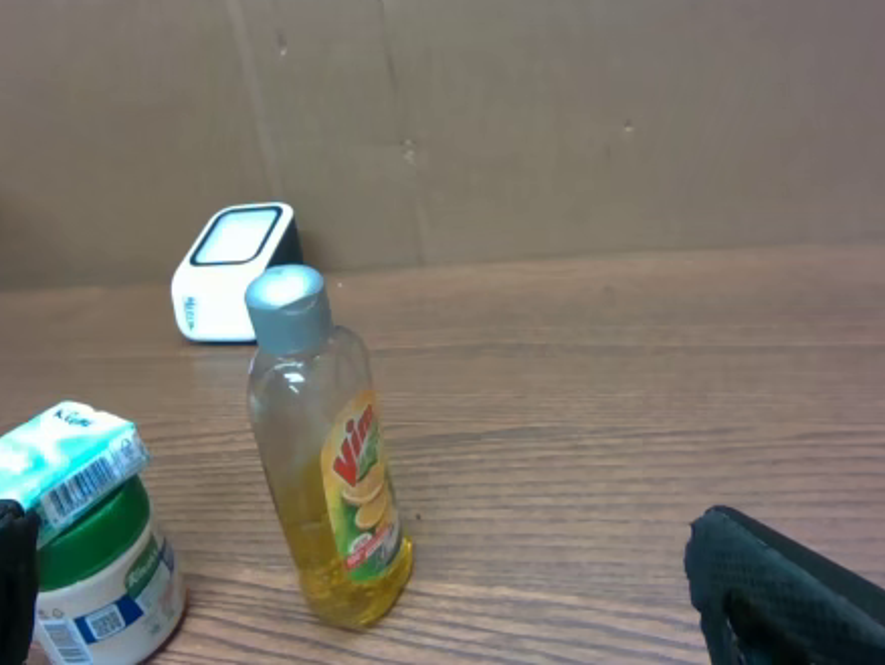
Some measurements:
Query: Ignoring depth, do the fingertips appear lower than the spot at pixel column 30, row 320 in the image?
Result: yes
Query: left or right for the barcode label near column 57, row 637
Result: left
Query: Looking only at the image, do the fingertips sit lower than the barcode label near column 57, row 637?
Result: no
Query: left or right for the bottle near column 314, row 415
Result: left
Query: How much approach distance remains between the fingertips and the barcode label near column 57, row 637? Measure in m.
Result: 0.119m
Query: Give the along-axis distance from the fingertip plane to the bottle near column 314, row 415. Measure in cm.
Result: 14.0cm
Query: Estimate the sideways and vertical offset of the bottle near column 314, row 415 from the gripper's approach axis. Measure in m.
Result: left: 0.026m / down: 0.076m
